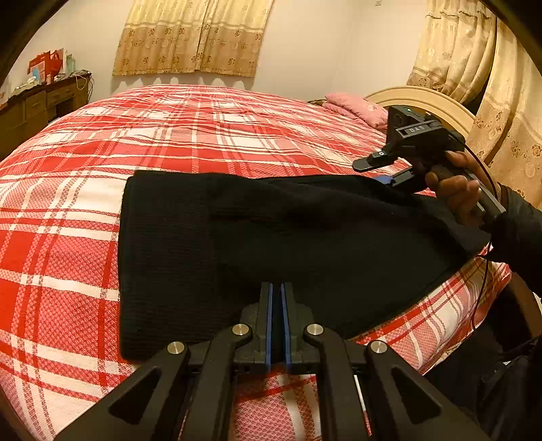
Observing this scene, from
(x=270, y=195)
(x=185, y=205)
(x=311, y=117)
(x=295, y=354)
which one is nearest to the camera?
(x=295, y=354)

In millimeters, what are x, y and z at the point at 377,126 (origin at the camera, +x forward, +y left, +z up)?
(1116, -682, 704)

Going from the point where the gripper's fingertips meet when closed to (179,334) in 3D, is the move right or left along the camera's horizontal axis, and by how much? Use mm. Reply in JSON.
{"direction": "left", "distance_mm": 41}

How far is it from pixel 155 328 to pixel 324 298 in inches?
3.88

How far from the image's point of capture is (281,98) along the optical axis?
3.891ft

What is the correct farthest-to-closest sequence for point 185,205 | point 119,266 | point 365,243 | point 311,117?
1. point 311,117
2. point 365,243
3. point 185,205
4. point 119,266

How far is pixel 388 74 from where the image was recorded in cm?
124.8

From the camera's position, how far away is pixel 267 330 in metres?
0.076

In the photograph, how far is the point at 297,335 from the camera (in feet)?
0.240

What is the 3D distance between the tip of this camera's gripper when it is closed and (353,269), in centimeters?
6.4

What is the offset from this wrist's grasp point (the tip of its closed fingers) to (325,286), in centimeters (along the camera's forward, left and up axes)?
(0.1, -3.4, 0.1)

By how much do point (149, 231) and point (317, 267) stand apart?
0.108 meters

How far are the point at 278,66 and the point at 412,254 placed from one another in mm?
2405

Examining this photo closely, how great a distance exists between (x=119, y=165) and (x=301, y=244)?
0.184 m

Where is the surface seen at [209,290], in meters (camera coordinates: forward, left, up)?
(0.098, 0.032, -0.028)

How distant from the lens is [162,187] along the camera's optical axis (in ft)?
0.395

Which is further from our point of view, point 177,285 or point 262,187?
point 262,187

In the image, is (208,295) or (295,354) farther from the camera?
(208,295)

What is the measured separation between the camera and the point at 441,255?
0.210m

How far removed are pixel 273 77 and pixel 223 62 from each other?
0.580m

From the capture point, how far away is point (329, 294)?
12.9 cm

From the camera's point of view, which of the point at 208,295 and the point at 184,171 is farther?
the point at 184,171

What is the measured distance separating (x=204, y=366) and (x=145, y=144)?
0.829 feet

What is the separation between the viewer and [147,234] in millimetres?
99

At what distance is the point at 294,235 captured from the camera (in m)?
0.146

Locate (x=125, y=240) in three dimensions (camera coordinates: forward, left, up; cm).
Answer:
(9.1, 7.9, -0.3)

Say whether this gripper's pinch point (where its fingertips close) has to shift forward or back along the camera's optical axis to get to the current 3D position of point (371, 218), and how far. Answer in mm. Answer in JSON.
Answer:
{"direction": "forward", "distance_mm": 60}
